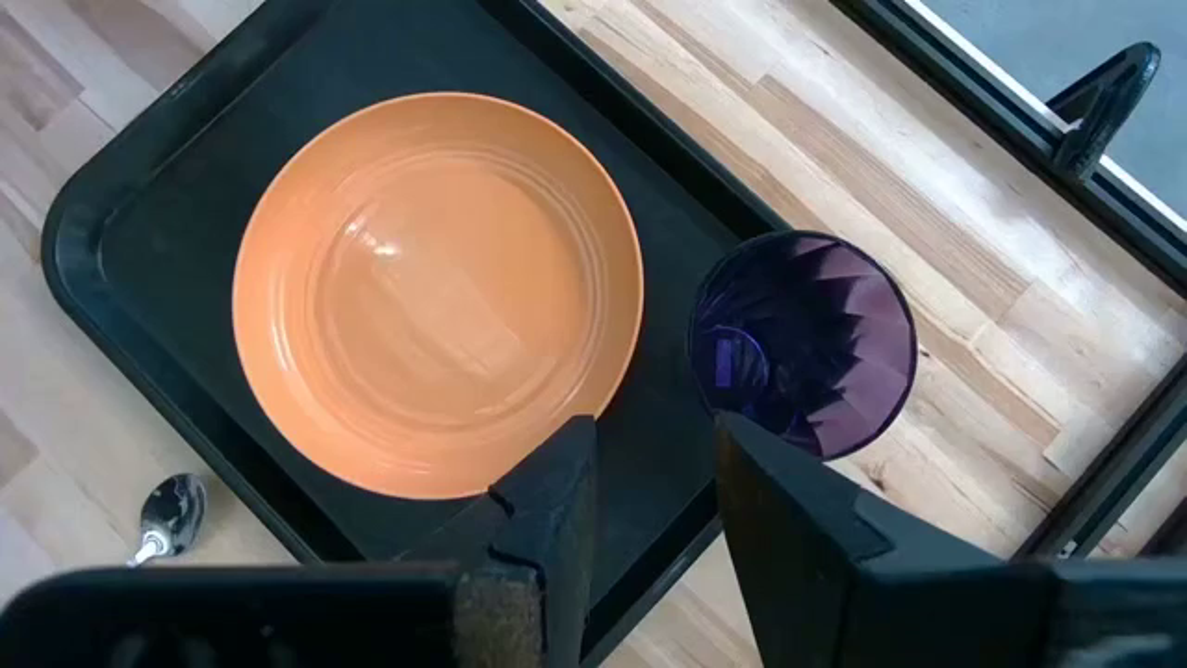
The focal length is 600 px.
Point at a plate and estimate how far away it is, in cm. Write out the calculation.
Location: (438, 295)
Opposite edges: (261, 407), (606, 175)
Span in pixels = sqrt((606 - 261)^2 + (407 - 175)^2) = 416 px
Actual span ≈ 25.1 cm
Distance from the camera = focal length * actual span / span in pixels = 600 * 25.1 / 416 = 36.2 cm
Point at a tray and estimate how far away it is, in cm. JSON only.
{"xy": [319, 56], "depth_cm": 41.8}
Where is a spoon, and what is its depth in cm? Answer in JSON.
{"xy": [171, 513], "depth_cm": 36.7}
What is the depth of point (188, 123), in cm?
40.6
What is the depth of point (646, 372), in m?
0.390
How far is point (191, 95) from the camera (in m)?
0.399
